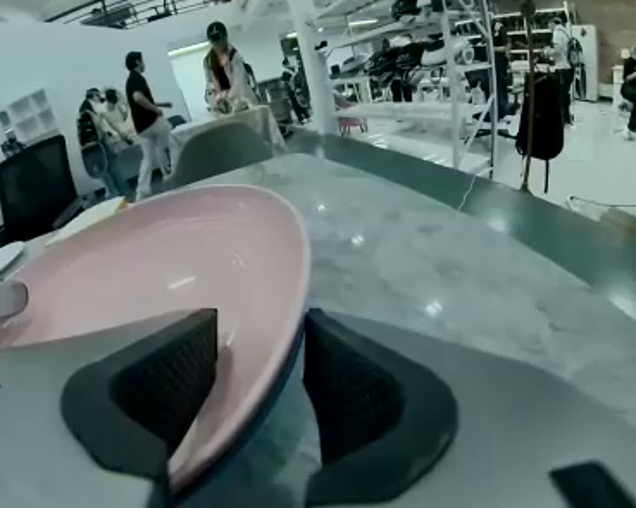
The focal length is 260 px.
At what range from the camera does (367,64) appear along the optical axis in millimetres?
2275

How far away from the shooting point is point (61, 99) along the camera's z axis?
80.02 inches

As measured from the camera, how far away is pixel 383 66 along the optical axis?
1.959m

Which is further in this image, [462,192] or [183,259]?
[462,192]

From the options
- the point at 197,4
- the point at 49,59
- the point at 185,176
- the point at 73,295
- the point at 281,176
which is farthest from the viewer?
the point at 197,4

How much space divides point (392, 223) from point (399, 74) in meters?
2.227

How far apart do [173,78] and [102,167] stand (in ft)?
5.585

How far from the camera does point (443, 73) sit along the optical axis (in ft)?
4.955

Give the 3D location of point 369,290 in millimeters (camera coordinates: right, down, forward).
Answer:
(35, 25, 183)

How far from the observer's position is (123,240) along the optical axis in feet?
0.549

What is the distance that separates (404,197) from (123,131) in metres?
4.109

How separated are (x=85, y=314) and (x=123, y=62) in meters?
4.220

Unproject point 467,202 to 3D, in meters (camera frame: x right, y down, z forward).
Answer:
(0.943, -0.278, 1.562)

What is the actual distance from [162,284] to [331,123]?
11.618 feet

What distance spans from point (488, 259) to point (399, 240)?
0.227 ft

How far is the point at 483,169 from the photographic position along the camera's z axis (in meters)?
2.056

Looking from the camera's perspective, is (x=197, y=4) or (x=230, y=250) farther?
(x=197, y=4)

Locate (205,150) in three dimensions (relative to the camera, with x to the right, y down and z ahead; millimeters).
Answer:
(-369, -336, 762)

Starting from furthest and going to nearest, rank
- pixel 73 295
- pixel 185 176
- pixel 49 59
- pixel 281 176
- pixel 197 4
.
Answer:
pixel 197 4 > pixel 49 59 > pixel 185 176 > pixel 281 176 > pixel 73 295

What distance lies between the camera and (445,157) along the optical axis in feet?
8.065

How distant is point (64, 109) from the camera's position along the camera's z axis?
2.132 meters

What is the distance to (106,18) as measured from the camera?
2495mm
